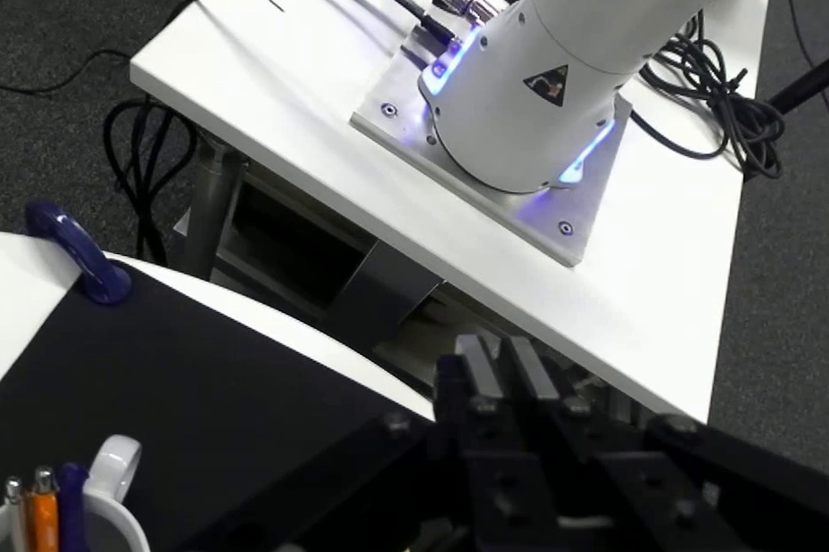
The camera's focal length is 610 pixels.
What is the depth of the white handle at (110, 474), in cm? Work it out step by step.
Actual span ≈ 3.3 cm
Opposite edges: (103, 495), (125, 436)
Span in pixels = √((125 - 103)² + (495 - 436)²) = 63 px
Depth = focal length · actual span / span in pixels = 610 · 3.3 / 63 = 32.0 cm
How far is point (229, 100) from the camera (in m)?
0.517
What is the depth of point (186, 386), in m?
0.436
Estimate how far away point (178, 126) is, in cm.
95.4
